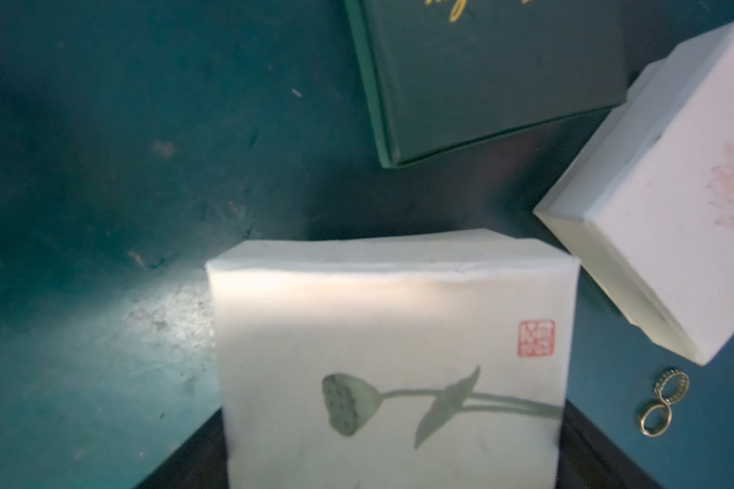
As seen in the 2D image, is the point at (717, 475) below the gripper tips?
Yes
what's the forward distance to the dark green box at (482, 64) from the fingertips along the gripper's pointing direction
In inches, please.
1.6
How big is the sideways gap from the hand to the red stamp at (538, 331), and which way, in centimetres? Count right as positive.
3.7
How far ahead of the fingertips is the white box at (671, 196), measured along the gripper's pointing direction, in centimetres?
4.1
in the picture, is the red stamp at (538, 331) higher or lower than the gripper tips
Higher
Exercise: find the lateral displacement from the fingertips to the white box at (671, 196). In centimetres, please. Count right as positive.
10.4
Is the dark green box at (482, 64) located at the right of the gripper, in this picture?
Yes
